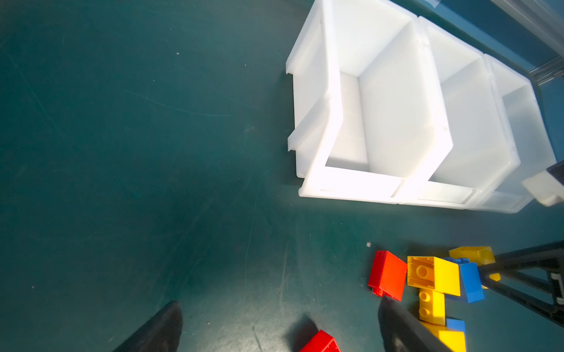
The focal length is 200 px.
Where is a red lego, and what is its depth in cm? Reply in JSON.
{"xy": [386, 281], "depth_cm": 20.0}
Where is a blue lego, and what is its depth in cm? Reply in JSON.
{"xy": [471, 284], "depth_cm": 22.1}
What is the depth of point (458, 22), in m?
0.416
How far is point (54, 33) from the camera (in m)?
0.153
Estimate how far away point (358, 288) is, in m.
0.204
